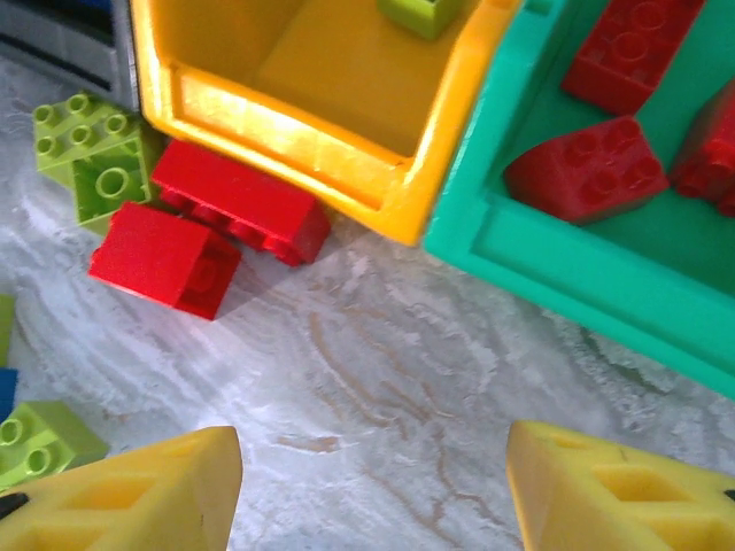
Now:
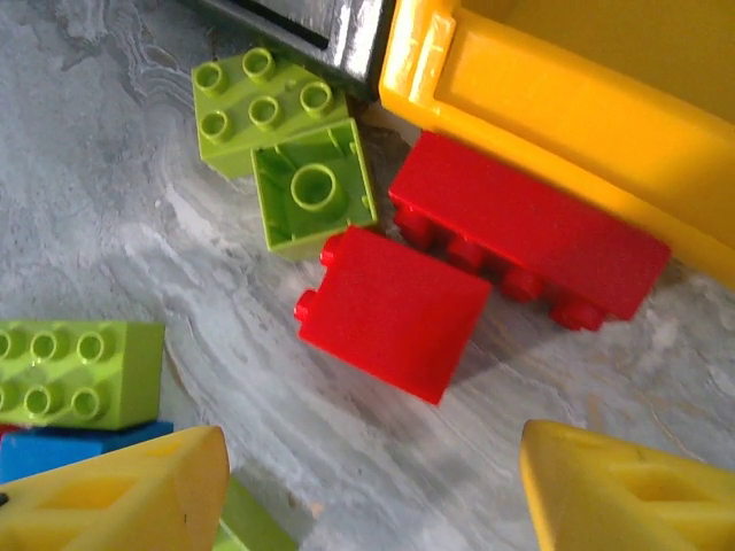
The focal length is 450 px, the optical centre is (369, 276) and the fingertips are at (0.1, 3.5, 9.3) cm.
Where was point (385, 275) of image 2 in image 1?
[146, 229]
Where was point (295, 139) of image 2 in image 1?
[100, 152]
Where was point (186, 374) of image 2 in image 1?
[30, 332]
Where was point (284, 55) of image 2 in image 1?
[97, 99]
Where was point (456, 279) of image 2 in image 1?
[190, 228]
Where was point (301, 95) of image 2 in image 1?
[106, 123]
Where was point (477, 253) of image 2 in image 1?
[209, 213]
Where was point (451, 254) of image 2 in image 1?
[194, 215]
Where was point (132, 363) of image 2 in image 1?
out of view
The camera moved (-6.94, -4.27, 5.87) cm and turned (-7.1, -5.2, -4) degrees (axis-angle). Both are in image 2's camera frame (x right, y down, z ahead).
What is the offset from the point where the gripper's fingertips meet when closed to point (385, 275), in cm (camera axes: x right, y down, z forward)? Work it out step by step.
Match in image 1: (146, 229)
Lens distortion: small
Corrected for the turn = (146, 229) rotated by (7.1, 5.2, 4) degrees = (196, 161)
Shift in x = 196 − 385 = -189 px
Pixels from centre = 196 − 369 = -173 px
Depth = (focal length × move right − pixels from centre × move ahead) / shift = (450 × (-6.94) − (-173) × 5.87) / (-189) = (-3123 − (-1015.51)) / (-189) = -2107.49 / (-189) = 11.2 cm
Right of the camera = (x − centre x) × depth / focal length = (385 − 369) × 11.2 / 450 = 0.4 cm
Down from the camera = (y − centre y) × depth / focal length = (275 − 276) × 11.2 / 450 = 0.0 cm
Offset = (right, down, depth) − fingertips = (0.4, 0.0, 11.2) − (0.1, 3.5, 9.3) = (0.3, -3.5, 1.9) cm
Would closing now pinch that exact spot? no
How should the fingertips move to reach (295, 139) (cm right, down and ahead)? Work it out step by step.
Match in image 1: (100, 152)
Lens distortion: small
Corrected for the turn = (100, 152) rotated by (7.1, 5.2, 4) degrees = (153, 80)
Shift in x = 153 − 295 = -142 px
Pixels from centre = 153 − 369 = -216 px
Depth = (focal length × move right − pixels from centre × move ahead) / shift = (450 × (-6.94) − (-216) × 5.87) / (-142) = (-3123 − (-1267.92)) / (-142) = -1855.08 / (-142) = 13.1 cm
Right of the camera = (x − centre x) × depth / focal length = (295 − 369) × 13.1 / 450 = -2.2 cm
Down from the camera = (y − centre y) × depth / focal length = (139 − 276) × 13.1 / 450 = -4.0 cm
Offset = (right, down, depth) − fingertips = (-2.2, -4.0, 13.1) − (0.1, 3.5, 9.3) = (-2.3, -7.5, 3.8) cm
Would closing now pinch that exact spot? no
